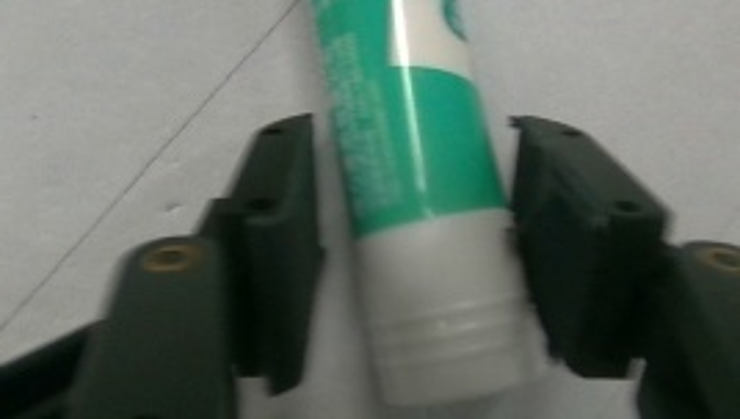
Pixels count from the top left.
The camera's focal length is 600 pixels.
Between point x=211, y=70 and point x=664, y=332, the one lying at greater depth is point x=211, y=70.
A straight line from point x=385, y=373 to point x=484, y=232 would be 2.7 cm long.
Between point x=683, y=23 and point x=211, y=70, the distance is 9.4 cm.
